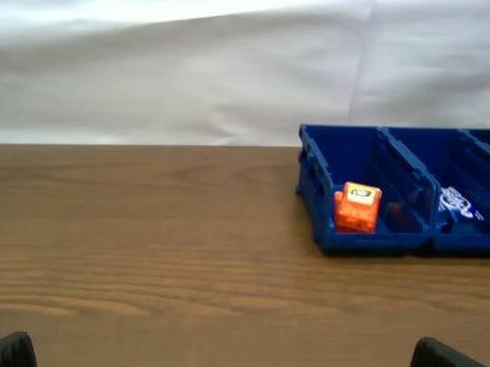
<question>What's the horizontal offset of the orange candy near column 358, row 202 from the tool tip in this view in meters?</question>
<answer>Close to 0.125 m right.</answer>
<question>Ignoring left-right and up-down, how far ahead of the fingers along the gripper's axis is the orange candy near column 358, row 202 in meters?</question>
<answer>Roughly 0.293 m.</answer>
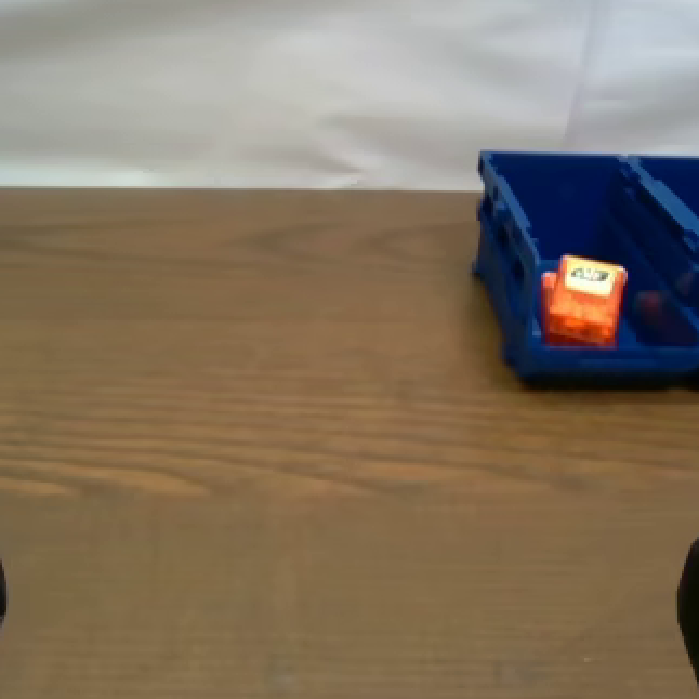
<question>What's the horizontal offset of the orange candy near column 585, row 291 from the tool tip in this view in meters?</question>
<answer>Close to 0.125 m right.</answer>
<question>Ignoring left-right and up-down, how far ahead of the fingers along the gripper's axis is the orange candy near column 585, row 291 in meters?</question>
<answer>Roughly 0.293 m.</answer>
